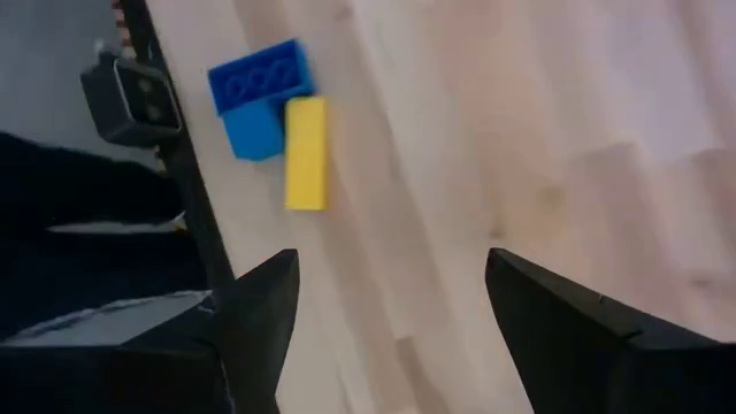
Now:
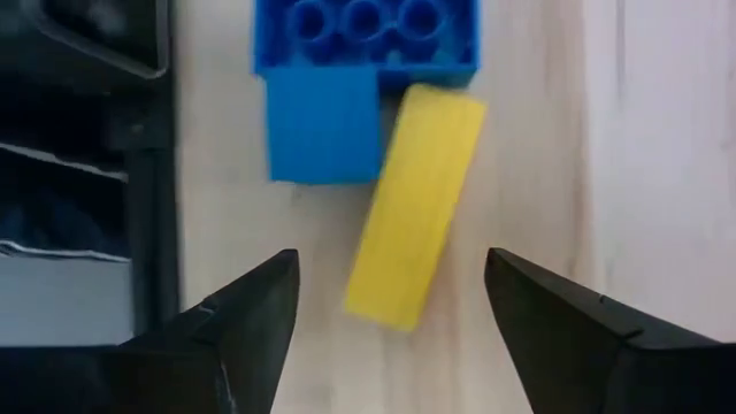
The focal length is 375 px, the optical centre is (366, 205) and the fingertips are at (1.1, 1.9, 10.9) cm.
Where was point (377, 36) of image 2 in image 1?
[264, 85]
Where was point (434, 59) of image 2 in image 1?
[291, 86]
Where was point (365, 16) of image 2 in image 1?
[258, 77]
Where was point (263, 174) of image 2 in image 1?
[234, 157]
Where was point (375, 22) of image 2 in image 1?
[262, 79]
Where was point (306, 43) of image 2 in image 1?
[237, 98]
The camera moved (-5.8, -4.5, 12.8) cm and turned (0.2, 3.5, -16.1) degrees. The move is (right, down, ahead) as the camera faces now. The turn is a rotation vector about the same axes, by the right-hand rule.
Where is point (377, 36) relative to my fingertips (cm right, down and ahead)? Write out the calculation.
Match in image 1: (264, 85)
Lens distortion: small
Without the rotation = (264, 85) rotated by (-0.2, -3.5, 16.1) degrees = (277, 57)
Shift in x = 277 - 377 = -100 px
Pixels from centre = 277 - 366 = -89 px
Depth = (focal length * move right - pixels from centre * move ahead) / shift = (375 * (-5.8) - (-89) * 12.8) / (-100) = (-2175 - (-1139.2)) / (-100) = -1035.8 / (-100) = 10.4 cm
Right of the camera = (x - centre x) * depth / focal length = (377 - 366) * 10.4 / 375 = 0.3 cm
Down from the camera = (y - centre y) * depth / focal length = (36 - 205) * 10.4 / 375 = -4.7 cm
From the fingertips = (right, down, depth) - fingertips = (0.3, -4.7, 10.4) - (1.1, 1.9, 10.9) = (-0.8, -6.6, -0.5) cm
Between the fingers? no
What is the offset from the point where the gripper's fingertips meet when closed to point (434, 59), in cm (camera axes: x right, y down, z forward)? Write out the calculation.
Match in image 1: (291, 86)
Lens distortion: small
Without the rotation = (291, 86) rotated by (-0.2, -3.5, 16.1) degrees = (304, 67)
Shift in x = 304 - 434 = -130 px
Pixels from centre = 304 - 366 = -62 px
Depth = (focal length * move right - pixels from centre * move ahead) / shift = (375 * (-5.8) - (-62) * 12.8) / (-130) = (-2175 - (-793.6)) / (-130) = -1381.4 / (-130) = 10.6 cm
Right of the camera = (x - centre x) * depth / focal length = (434 - 366) * 10.6 / 375 = 1.9 cm
Down from the camera = (y - centre y) * depth / focal length = (59 - 205) * 10.6 / 375 = -4.1 cm
From the fingertips = (right, down, depth) - fingertips = (1.9, -4.1, 10.6) - (1.1, 1.9, 10.9) = (0.8, -6.0, -0.3) cm
Between the fingers? no
